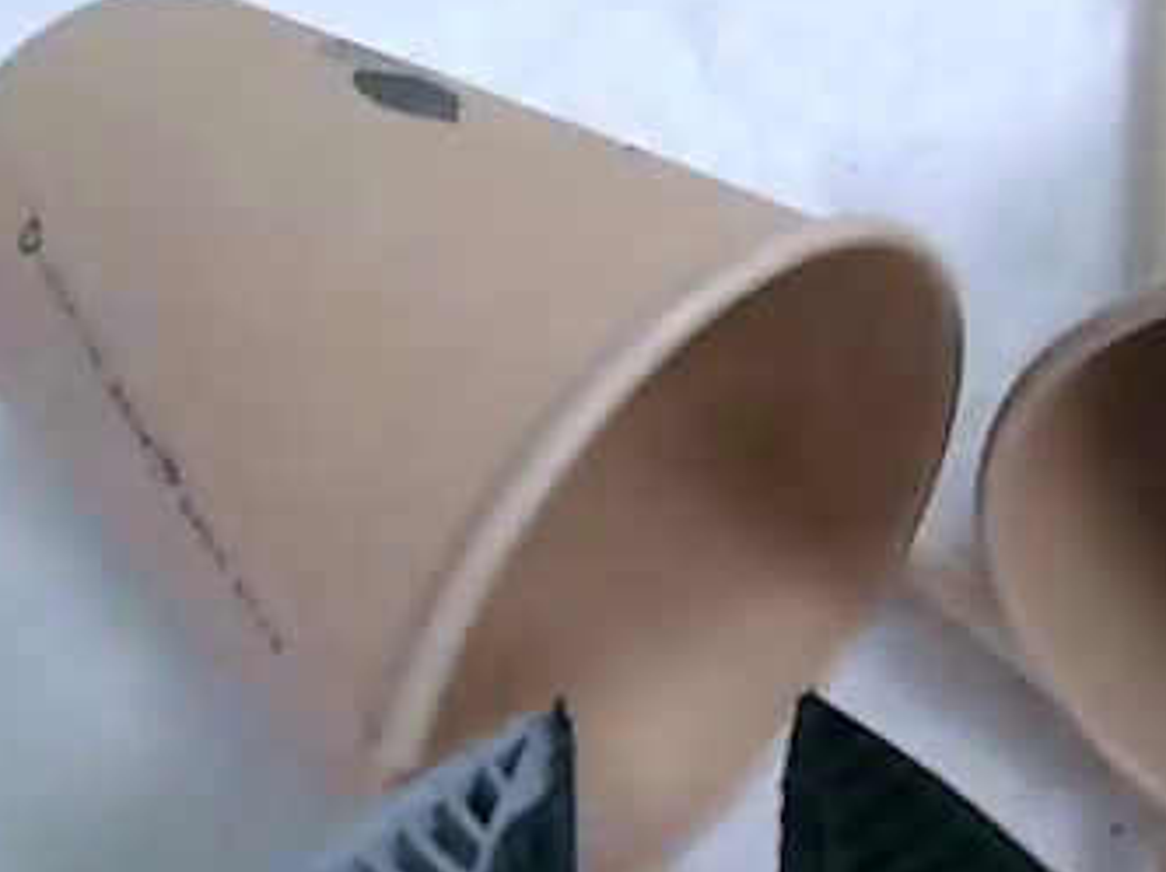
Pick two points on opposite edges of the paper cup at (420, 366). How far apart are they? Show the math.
Physical span ≈ 5.3 cm
Endpoints: (292, 740), (510, 108)
Span in the image = √((510 − 292)² + (740 − 108)²) = 669 px
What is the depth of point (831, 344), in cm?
14.4
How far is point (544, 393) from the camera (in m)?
0.100
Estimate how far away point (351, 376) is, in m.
0.111
